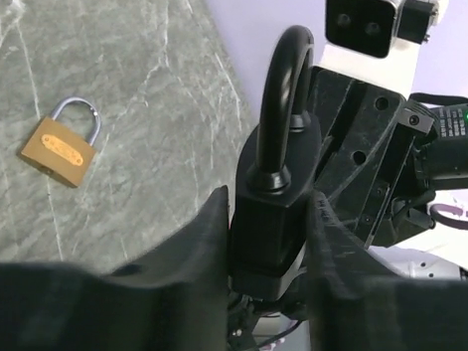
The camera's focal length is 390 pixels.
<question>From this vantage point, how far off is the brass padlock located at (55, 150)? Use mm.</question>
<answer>It's 404 millimetres away.</answer>
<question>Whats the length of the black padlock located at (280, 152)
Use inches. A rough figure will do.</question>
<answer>Roughly 3 inches.</answer>
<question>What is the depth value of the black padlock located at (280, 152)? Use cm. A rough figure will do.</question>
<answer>It's 11 centimetres away.</answer>
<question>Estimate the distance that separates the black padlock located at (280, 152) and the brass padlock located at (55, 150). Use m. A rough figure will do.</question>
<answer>They're about 0.38 metres apart.</answer>
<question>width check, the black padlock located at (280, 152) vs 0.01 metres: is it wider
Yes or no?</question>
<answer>Yes.</answer>
